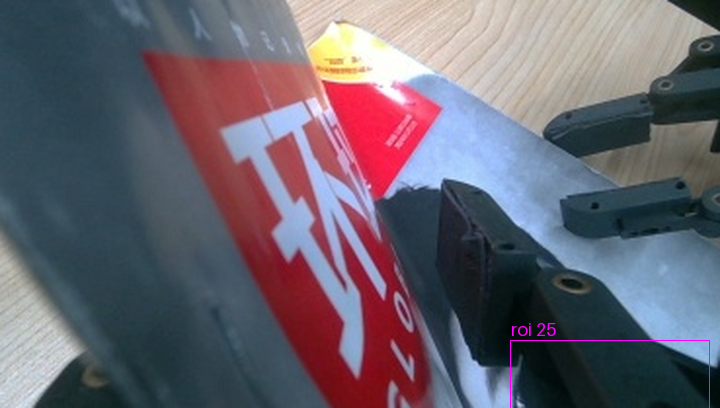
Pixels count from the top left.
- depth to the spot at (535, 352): 73 millimeters.
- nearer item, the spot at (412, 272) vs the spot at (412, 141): The spot at (412, 272).
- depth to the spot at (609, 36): 253 millimeters.
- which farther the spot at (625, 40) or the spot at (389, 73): The spot at (625, 40).
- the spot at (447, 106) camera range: 189 millimeters.
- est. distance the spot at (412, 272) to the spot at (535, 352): 79 millimeters.
